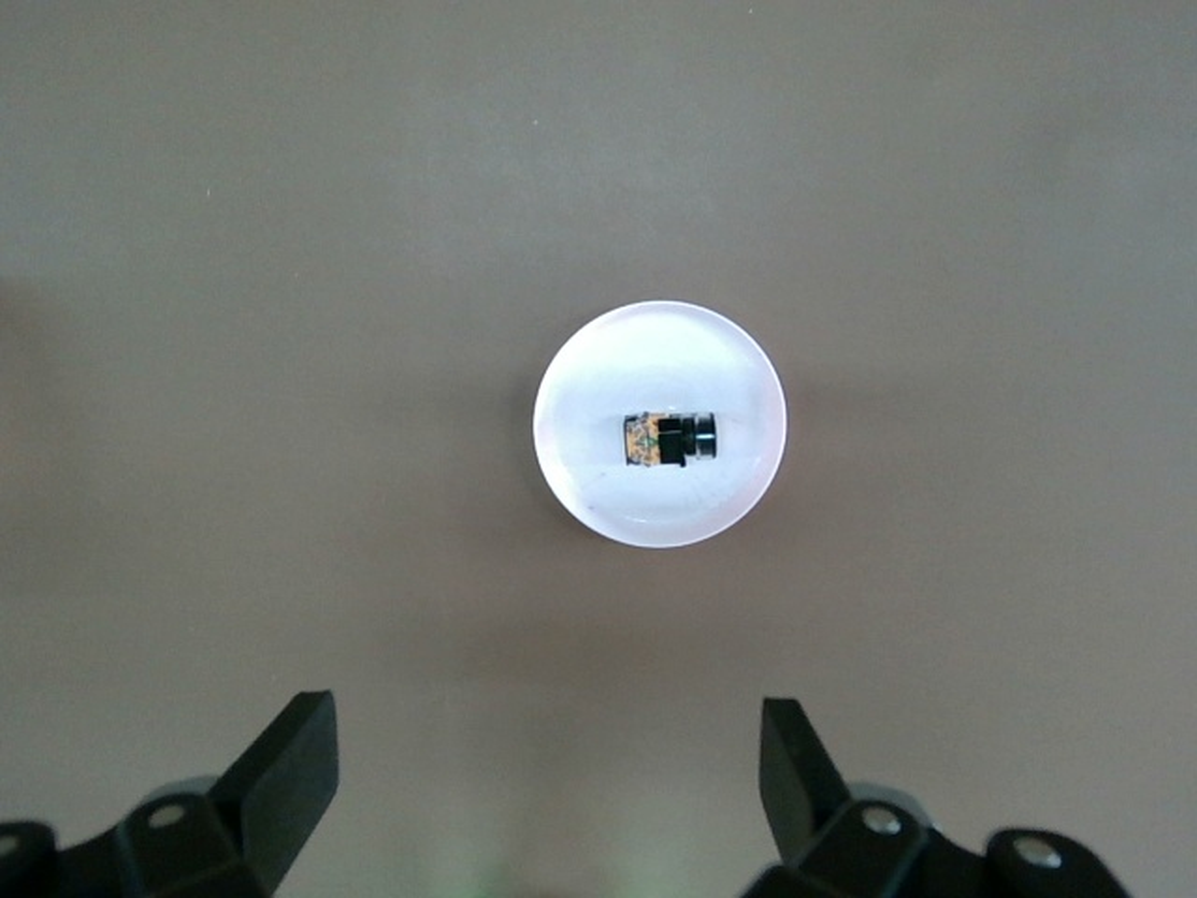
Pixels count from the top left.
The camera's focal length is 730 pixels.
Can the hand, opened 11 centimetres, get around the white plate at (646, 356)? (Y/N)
N.
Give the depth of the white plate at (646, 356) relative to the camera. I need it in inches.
Approximately 20.8 inches.
